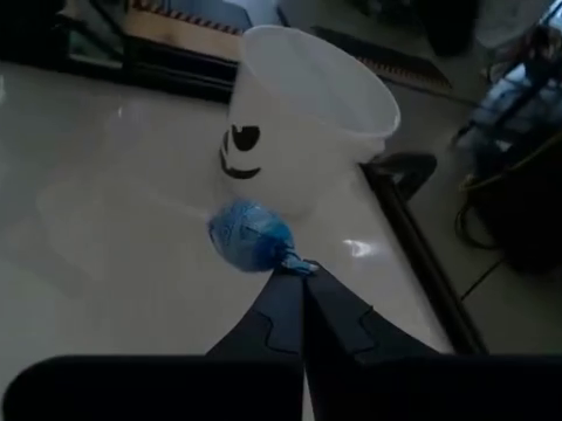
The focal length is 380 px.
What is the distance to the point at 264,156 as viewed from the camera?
29.8cm

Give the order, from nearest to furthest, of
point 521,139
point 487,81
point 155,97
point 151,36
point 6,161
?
1. point 6,161
2. point 155,97
3. point 151,36
4. point 521,139
5. point 487,81

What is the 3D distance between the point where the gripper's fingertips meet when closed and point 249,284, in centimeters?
19.2

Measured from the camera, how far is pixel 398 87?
10.007 feet

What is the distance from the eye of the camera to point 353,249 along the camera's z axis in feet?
1.212

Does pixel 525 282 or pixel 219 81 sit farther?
pixel 525 282

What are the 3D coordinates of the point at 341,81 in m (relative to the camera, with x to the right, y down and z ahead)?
(0.058, -0.125, 0.371)

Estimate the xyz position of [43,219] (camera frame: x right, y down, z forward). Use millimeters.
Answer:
(-167, 6, 258)

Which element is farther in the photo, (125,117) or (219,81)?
(219,81)

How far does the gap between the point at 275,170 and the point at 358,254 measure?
0.126 metres

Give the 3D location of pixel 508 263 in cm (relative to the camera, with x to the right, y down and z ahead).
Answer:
(120.0, 28.2, 204.7)

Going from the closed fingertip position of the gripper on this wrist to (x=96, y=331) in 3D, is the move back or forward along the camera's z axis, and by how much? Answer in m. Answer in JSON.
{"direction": "forward", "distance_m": 0.117}

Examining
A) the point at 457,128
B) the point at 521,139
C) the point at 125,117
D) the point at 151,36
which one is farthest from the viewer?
the point at 457,128

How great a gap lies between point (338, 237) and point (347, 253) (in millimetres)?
18

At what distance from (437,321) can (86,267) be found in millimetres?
300

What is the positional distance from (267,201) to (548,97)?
3151 millimetres

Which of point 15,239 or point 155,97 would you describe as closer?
point 15,239

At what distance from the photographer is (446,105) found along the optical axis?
10.619 feet

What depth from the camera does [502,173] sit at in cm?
212.8

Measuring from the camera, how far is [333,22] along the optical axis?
11.096 feet

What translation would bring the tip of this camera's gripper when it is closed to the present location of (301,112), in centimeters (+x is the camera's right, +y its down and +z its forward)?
(0.8, -8.6, 15.2)

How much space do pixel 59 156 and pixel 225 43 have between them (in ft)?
0.996

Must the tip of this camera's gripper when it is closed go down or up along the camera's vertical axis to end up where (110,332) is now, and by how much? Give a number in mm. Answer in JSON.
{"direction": "down", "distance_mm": 57}

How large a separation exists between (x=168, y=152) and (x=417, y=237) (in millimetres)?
261

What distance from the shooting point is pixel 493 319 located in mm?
1712

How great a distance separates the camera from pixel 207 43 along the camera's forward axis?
49.3 cm

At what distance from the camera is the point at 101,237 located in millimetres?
268
